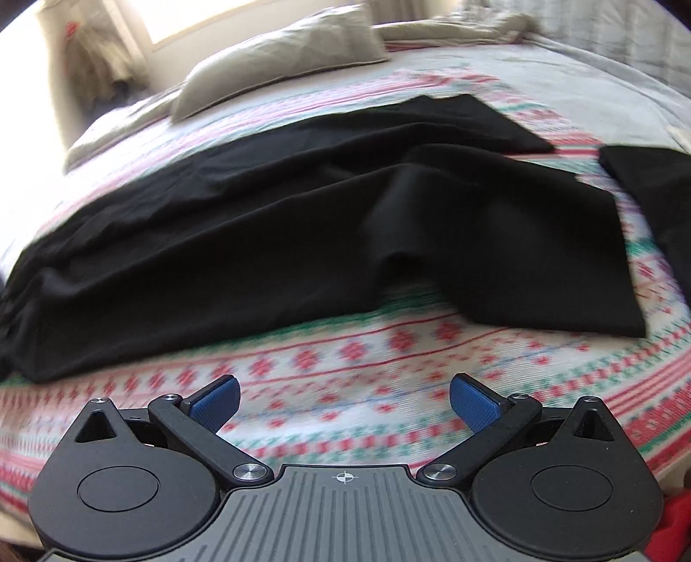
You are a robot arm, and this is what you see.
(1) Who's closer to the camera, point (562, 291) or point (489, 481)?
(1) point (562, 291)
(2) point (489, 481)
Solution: 2
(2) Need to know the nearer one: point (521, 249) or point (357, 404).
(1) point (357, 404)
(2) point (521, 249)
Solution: 1
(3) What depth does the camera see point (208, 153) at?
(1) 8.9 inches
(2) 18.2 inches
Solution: 2
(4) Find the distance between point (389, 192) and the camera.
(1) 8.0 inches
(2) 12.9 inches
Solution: 1
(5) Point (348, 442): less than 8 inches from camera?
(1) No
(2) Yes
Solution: 2
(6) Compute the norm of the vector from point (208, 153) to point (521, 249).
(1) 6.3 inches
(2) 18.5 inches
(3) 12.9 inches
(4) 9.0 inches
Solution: 2
